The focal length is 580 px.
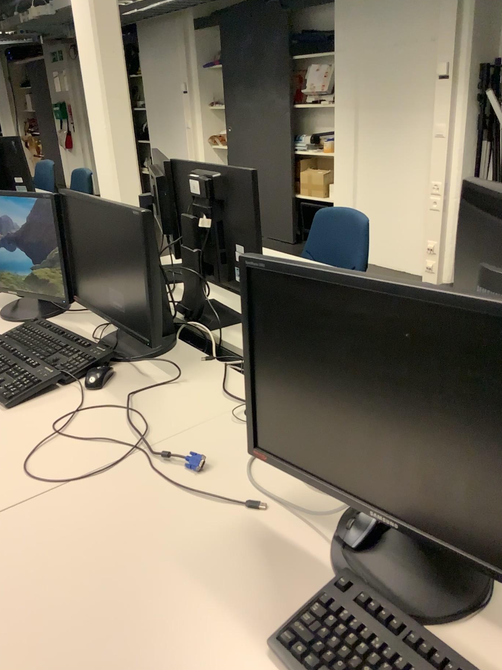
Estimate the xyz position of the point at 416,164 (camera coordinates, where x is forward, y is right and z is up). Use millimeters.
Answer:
(4279, 1221, 1260)

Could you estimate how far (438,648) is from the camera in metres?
0.76

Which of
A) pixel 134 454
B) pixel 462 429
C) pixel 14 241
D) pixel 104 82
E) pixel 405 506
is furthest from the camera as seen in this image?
pixel 104 82

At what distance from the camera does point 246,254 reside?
35.4 inches

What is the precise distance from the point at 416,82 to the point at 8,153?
2829 millimetres

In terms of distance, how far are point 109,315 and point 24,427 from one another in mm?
427

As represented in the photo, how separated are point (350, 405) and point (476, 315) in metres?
0.25

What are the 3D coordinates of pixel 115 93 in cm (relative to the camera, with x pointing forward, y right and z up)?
(336, -79, 141)

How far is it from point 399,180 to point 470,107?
72 centimetres

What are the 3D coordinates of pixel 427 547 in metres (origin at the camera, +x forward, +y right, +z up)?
(0.92, 0.28, -0.33)

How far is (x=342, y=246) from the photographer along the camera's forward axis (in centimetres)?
254

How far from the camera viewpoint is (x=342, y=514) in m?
1.02

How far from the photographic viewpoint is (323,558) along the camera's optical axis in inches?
37.2

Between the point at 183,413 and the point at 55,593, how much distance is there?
0.55m

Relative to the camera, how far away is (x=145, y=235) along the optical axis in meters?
1.46

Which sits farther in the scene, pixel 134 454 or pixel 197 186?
pixel 197 186

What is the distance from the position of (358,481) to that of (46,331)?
4.23ft

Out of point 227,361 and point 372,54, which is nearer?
point 227,361

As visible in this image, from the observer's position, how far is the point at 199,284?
2.16 metres

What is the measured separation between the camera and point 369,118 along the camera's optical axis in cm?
451

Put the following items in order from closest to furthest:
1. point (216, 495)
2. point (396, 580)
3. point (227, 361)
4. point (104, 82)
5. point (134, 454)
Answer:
point (396, 580), point (216, 495), point (134, 454), point (227, 361), point (104, 82)

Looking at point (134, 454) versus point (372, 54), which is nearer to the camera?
point (134, 454)

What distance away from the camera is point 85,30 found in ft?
11.0
